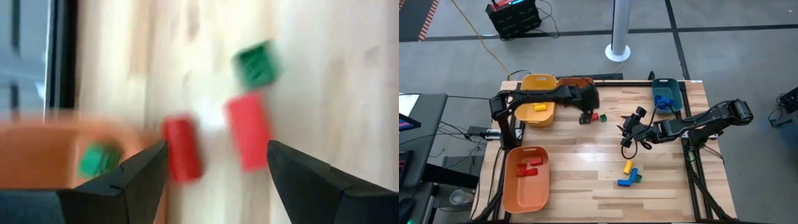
What's the range from the camera to the green block at [255, 65], in cm? -> 17.4 cm
What's the camera depth reading for the spot at pixel [44, 67], in cm? -> 24.5 cm
What's the distance from my viewpoint to the spot at pixel [153, 159], in cm? -> 8.0 cm
Check whether the distance from the camera to the spot at pixel [345, 148] exceeds 41 cm. Reply YES or NO. -> NO
Guess how far the spot at pixel [184, 34] is from the lens. Answer in cm. -> 20.9 cm
Which is the far one, the spot at pixel [345, 90] or the spot at pixel [95, 99]? -> the spot at pixel [95, 99]
Tell me the distance from the viewpoint to the spot at pixel [220, 28]. Answer in cm. -> 20.1 cm
